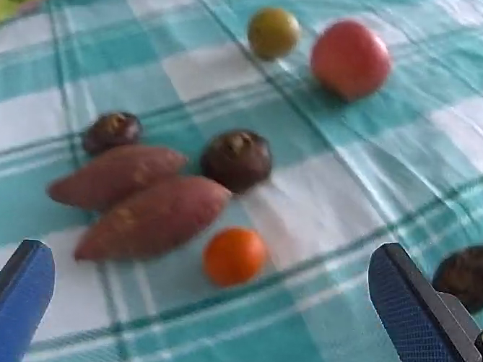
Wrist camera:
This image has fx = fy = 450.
Input: If the yellow-green fruit @ 273,32 is handed over to where the dark mangosteen @ 110,131 sits, which way does it travel in the image, right or left?
Output: Left.
Input: If the gripper were directly over the red apple @ 350,59 but should be over the small orange @ 233,256, which way should it shift to correct the error, left or right?
Output: Left.
Input: If a scanner moves across this frame right to left, which of the dark mangosteen @ 110,131 or the yellow-green fruit @ 273,32 gets scanned earlier?
Output: The yellow-green fruit.
Input: Trimming the image upward from its lower edge, which of the small orange @ 233,256 or the dark mangosteen @ 110,131 is the first to be trimmed off?
Output: The small orange.
